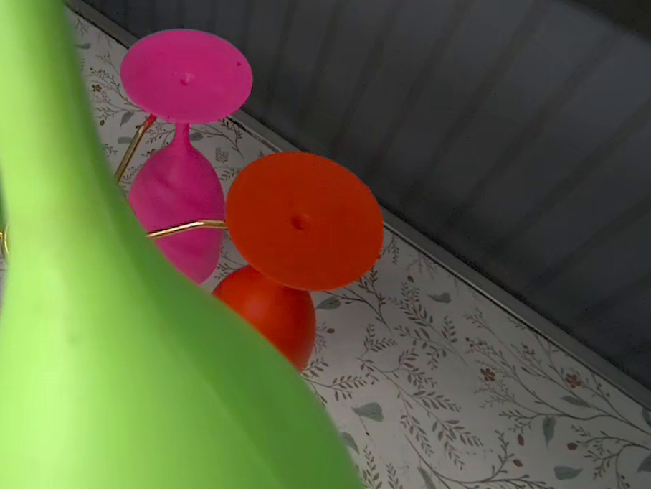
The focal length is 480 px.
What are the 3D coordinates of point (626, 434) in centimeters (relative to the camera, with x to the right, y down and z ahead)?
(29.3, 18.8, 60.8)

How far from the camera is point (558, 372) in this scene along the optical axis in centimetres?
62.5

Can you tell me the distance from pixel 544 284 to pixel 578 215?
0.101m

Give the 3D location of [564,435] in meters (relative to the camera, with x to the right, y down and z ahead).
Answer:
(0.231, 0.187, 0.585)

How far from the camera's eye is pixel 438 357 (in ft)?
1.933

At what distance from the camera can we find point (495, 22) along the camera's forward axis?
0.515 metres

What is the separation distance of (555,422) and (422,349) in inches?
5.60

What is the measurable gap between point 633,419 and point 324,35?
0.511m

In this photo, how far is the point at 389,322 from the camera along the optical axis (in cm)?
59.4

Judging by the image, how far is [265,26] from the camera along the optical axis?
633mm

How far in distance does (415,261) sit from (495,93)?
0.629 feet

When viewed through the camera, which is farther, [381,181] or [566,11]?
[381,181]

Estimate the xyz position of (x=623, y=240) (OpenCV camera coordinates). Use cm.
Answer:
(27.2, 0.0, 58.4)

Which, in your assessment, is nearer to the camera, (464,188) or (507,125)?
(507,125)

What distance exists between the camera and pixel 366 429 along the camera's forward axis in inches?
20.39

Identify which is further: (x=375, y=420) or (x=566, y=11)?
(x=375, y=420)

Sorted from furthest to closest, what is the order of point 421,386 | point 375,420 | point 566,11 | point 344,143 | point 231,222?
point 344,143 → point 421,386 → point 375,420 → point 566,11 → point 231,222

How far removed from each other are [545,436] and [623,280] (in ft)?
0.555

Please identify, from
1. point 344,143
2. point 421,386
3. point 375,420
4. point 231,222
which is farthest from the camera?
point 344,143

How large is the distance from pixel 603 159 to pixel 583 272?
13.1cm

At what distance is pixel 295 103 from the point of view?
2.246 ft

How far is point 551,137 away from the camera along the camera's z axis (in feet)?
1.820

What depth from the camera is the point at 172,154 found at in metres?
0.316
